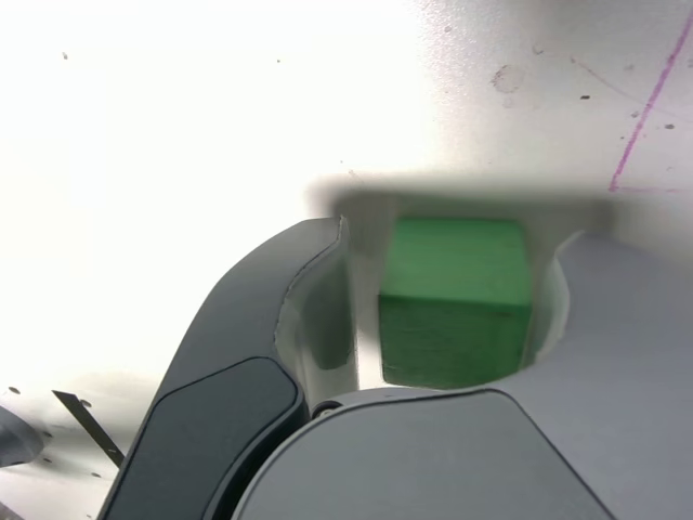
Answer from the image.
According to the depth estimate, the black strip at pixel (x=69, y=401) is 0.30m from the camera.
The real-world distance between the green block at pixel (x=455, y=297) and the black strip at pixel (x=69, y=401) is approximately 0.31m.
